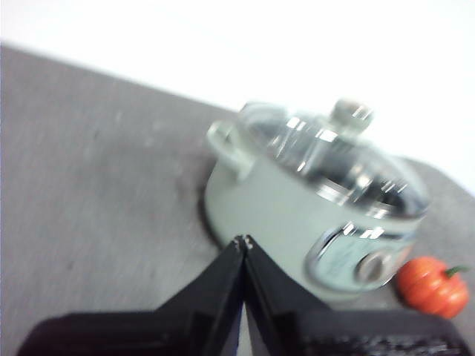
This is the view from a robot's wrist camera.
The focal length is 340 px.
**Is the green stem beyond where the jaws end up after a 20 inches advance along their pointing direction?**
No

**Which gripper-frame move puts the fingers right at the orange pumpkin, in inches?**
Right by 9.3 inches; down by 8.0 inches; forward by 8.9 inches

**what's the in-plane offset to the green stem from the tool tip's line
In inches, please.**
Right by 11.0 inches; down by 7.5 inches

